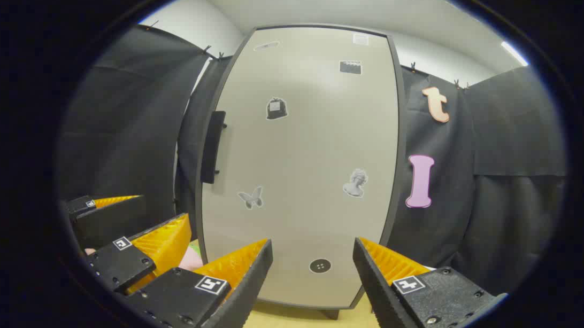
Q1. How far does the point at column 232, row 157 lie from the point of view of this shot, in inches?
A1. The point at column 232, row 157 sits about 10.9 inches away.

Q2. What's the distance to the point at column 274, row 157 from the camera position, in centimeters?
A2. Roughly 26.4 centimeters from the viewpoint.

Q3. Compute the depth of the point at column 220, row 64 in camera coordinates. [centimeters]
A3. 77.7 centimeters.

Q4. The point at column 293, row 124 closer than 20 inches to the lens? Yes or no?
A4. Yes

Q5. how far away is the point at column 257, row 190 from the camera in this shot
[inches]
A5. Roughly 10.4 inches.

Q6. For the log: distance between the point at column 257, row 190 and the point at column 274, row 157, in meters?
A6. 0.066 meters or so.

